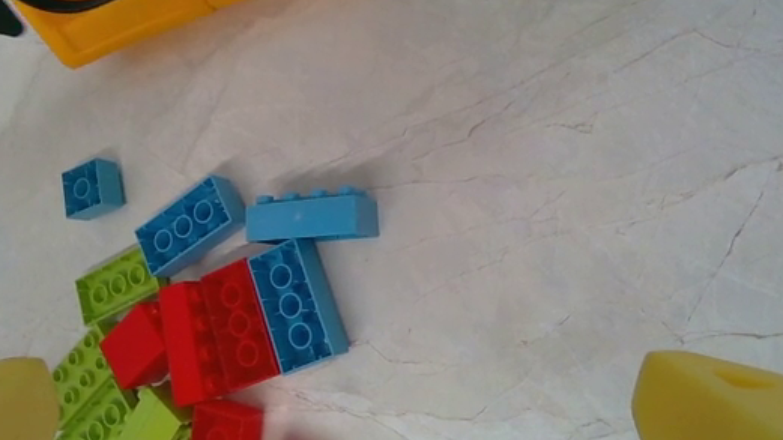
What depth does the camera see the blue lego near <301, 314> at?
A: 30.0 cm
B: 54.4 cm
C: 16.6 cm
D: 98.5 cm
A
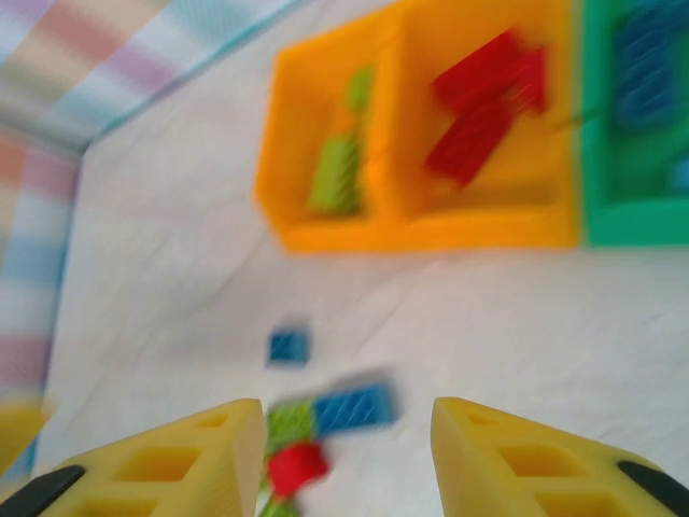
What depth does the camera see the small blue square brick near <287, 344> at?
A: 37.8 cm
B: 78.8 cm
A
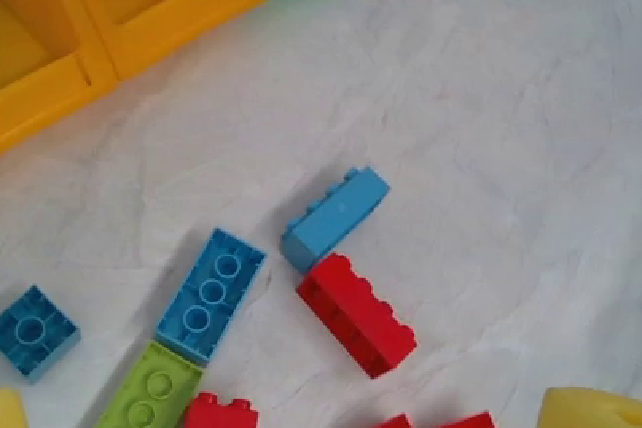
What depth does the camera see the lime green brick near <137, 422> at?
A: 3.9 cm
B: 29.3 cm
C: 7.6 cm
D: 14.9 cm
B
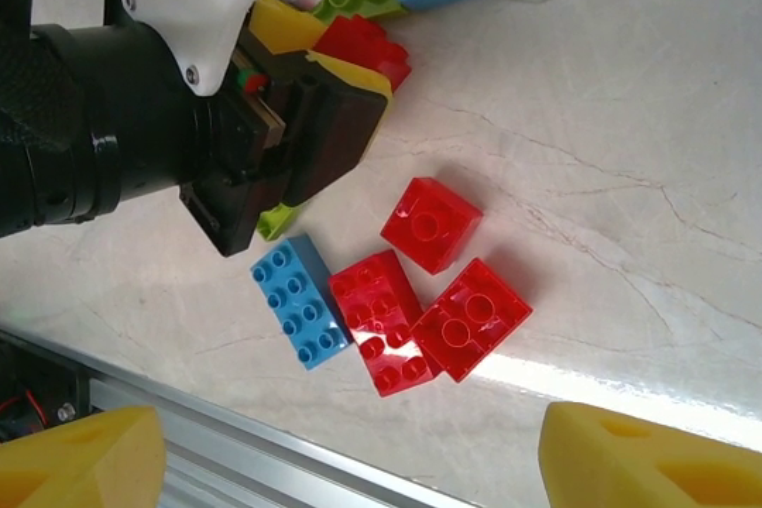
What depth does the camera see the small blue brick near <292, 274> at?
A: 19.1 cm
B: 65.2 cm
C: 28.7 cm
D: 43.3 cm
C
